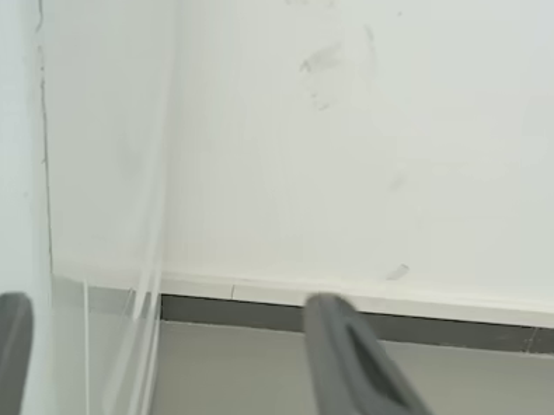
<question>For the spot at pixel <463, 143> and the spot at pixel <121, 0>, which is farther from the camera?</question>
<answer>the spot at pixel <463, 143></answer>
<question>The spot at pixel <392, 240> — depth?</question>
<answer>37.2 inches</answer>
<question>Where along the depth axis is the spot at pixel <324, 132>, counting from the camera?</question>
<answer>34.9 inches</answer>
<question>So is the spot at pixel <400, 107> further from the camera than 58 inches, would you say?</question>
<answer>no</answer>
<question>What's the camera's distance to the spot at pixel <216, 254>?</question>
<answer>37.5 inches</answer>
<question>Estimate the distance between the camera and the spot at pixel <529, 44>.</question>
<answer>33.6 inches</answer>
